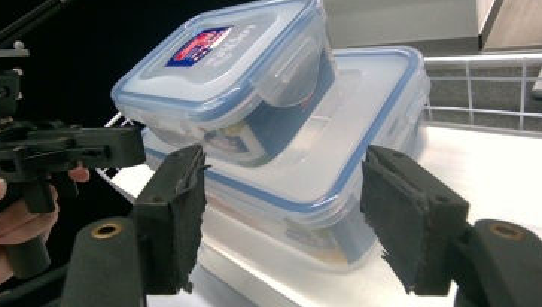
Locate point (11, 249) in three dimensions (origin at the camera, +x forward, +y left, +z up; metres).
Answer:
(0.228, 0.190, -0.070)

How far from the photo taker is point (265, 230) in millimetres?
202

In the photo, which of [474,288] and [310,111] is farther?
[310,111]

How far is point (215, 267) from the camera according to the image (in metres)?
0.47

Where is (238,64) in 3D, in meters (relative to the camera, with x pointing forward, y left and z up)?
(0.144, 0.014, 0.040)

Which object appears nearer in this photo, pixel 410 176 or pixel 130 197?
pixel 410 176

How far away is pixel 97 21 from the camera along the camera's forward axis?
1.02 m

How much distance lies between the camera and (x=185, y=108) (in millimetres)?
138

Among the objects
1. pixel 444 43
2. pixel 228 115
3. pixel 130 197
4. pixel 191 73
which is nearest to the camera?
pixel 228 115

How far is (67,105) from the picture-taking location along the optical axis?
1.01 m

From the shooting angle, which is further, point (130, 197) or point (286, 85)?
point (130, 197)

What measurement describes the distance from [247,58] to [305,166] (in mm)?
57

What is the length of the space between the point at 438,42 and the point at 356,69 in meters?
1.59

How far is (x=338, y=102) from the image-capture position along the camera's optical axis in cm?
18.2

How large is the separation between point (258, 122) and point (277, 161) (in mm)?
29

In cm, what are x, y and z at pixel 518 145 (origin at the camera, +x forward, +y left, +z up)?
(19.7, -14.7, 0.5)

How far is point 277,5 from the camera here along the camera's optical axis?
17.4cm

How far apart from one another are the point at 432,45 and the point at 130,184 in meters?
1.60

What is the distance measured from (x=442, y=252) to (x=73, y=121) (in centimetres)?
118.4

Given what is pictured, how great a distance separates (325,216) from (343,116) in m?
0.06

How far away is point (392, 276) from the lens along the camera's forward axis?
0.17m

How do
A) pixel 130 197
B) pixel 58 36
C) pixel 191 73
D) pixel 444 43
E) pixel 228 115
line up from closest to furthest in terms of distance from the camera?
pixel 228 115 < pixel 191 73 < pixel 130 197 < pixel 58 36 < pixel 444 43

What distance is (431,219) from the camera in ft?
0.23
